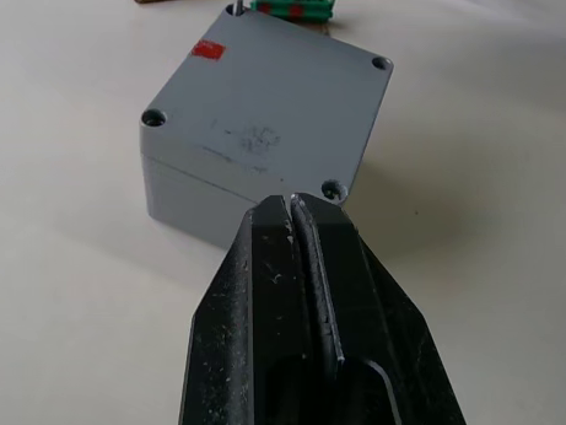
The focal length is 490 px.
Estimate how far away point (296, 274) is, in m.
0.068
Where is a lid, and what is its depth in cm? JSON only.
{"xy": [270, 107], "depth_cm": 16.8}
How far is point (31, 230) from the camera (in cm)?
19.0
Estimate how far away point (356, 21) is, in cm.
29.6
